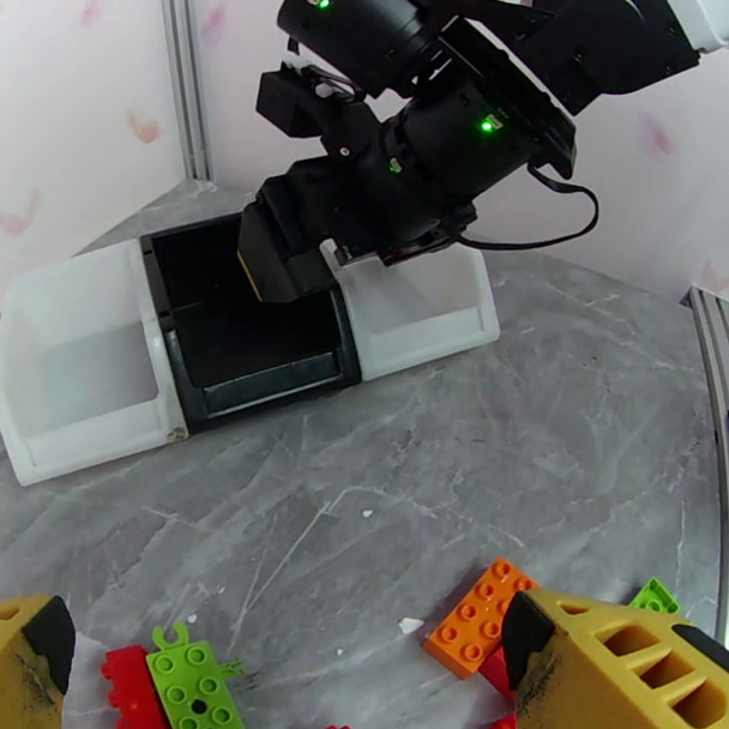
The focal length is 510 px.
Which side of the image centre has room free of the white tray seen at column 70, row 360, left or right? right
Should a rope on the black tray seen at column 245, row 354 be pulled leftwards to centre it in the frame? no
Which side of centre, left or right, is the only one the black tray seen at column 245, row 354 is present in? left
